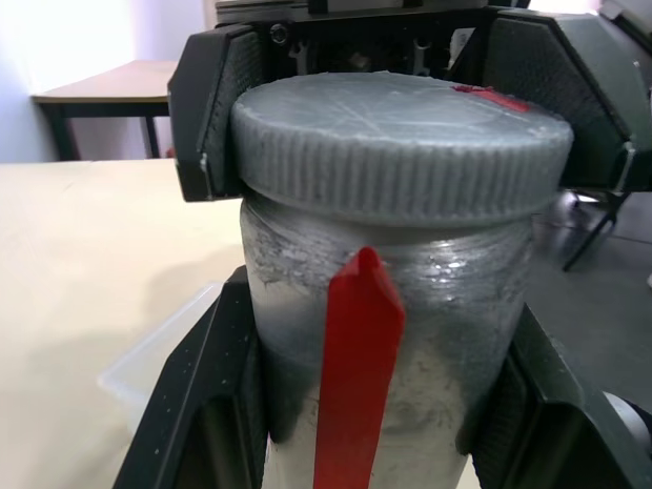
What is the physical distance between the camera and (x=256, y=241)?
6.1 cm

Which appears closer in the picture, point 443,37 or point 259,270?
point 259,270

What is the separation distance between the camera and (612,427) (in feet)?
0.184

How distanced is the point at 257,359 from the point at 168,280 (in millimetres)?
316

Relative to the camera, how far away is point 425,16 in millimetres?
86

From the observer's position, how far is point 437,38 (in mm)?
89

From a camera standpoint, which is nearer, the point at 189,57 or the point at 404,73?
the point at 189,57

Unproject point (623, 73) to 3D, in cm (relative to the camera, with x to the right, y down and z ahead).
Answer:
(4.3, -2.5, 5.9)

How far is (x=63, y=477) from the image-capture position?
0.206m

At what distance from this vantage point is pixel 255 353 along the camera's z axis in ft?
0.217

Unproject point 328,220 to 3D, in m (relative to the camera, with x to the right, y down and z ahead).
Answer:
(0.000, -0.003, 0.054)

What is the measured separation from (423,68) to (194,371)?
0.080 metres

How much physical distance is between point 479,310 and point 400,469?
3.1 cm

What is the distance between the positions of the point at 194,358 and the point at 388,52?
7.6 centimetres

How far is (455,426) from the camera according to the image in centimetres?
6.5

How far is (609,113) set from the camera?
0.057 metres

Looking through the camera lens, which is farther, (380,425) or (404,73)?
(404,73)

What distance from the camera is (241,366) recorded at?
61 millimetres

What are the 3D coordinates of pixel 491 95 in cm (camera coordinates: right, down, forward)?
(2.6, -2.4, 6.5)

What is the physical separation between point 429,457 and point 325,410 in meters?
0.022

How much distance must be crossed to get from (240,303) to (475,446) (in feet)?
0.161
